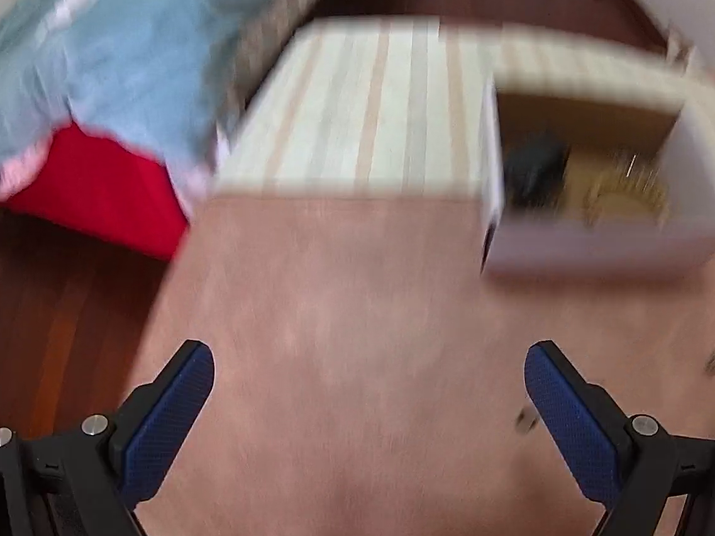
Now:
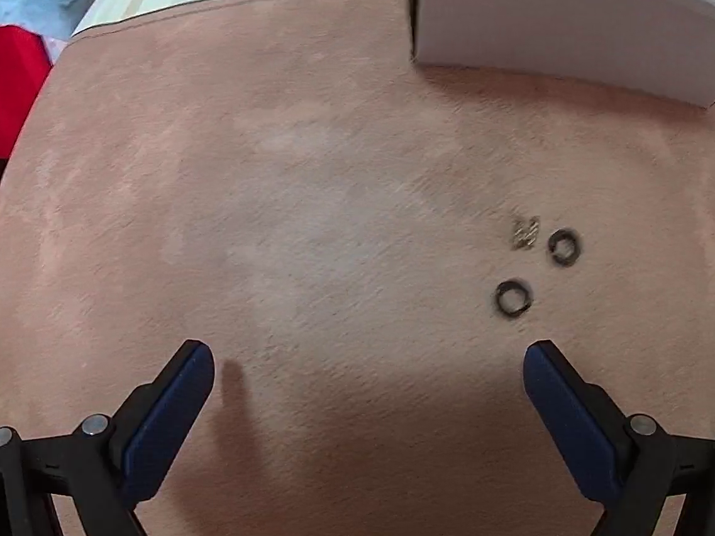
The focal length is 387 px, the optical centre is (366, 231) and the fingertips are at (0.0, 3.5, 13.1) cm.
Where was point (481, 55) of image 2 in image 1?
[524, 269]
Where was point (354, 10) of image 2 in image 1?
[442, 224]
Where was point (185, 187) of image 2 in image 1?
[334, 340]
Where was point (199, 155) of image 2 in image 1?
[343, 320]
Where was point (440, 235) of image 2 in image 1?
[490, 387]
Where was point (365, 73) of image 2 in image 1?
[449, 275]
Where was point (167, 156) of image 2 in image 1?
[319, 318]
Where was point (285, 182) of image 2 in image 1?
[400, 346]
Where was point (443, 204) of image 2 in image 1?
[493, 366]
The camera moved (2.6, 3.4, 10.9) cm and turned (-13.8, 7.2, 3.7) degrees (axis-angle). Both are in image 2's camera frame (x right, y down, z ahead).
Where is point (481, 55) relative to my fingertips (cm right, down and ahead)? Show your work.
Same point in image 1: (524, 269)
Lens distortion: too large to triangulate
Depth by eye ≈ 15.0 cm
Right of the camera ≈ 5.0 cm
Down from the camera ≈ -7.7 cm
From the fingertips = (right, down, depth) - fingertips = (5.0, -7.7, 15.0) - (0.0, 3.5, 13.1) = (5.0, -11.2, 1.9) cm
If I closed now, would that point be between the fingertips? no
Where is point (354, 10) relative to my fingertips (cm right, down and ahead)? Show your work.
Same point in image 1: (442, 224)
Lens distortion: too large to triangulate
Depth by eye ≈ 17.3 cm
Right of the camera ≈ -0.6 cm
Down from the camera ≈ -11.2 cm
From the fingertips = (right, down, depth) - fingertips = (-0.6, -11.2, 17.3) - (0.0, 3.5, 13.1) = (-0.6, -14.7, 4.2) cm
If I closed now, would that point be between the fingertips? no
